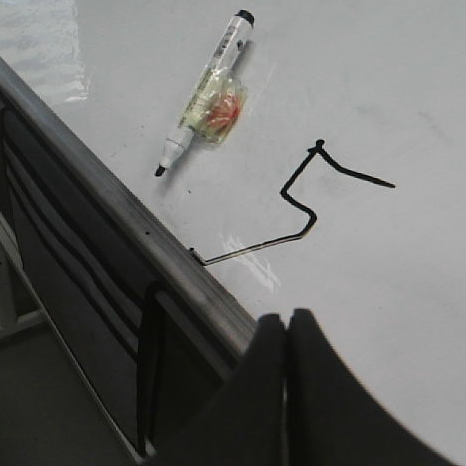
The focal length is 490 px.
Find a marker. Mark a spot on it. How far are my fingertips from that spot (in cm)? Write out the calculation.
Where the fingertips would meet: at (293, 348), depth ~ 11.7 cm
Marker: at (232, 43), depth ~ 35.4 cm
Ahead = object depth - fingertip depth = 35.4 - 11.7 = 23.7 cm
Right of the fingertips ~ -4.3 cm
Down from the fingertips ~ -15.6 cm
Total distance = sqrt(ahead**2 + right**2 + down**2) = sqrt(23.7**2 + (-4.3)**2 + (-15.6)**2) = 28.7 cm
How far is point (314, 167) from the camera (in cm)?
30.2
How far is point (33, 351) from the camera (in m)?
1.194
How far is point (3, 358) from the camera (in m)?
1.198
